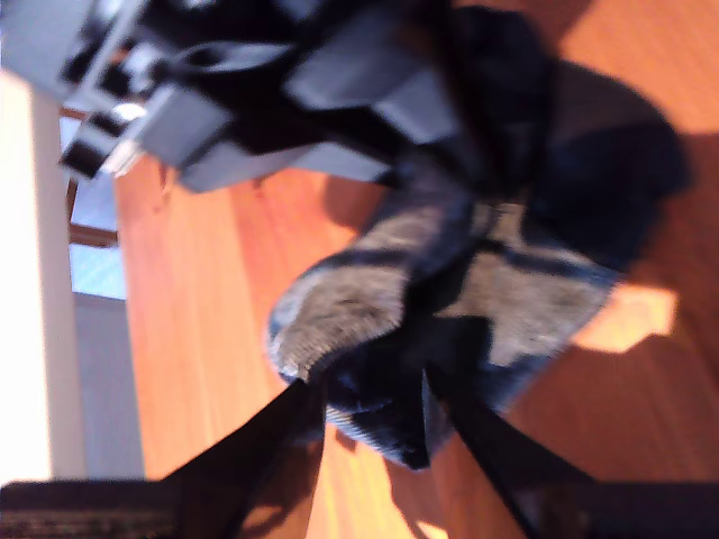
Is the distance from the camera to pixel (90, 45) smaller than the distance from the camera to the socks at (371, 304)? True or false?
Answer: True
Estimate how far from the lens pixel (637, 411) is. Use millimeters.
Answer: Approximately 127 millimeters
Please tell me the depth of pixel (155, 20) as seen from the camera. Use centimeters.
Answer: Approximately 8.2 centimeters
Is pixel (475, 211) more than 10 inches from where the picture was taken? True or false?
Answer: False
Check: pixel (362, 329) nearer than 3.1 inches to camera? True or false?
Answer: False
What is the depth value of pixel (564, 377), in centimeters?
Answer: Approximately 13.8 centimeters
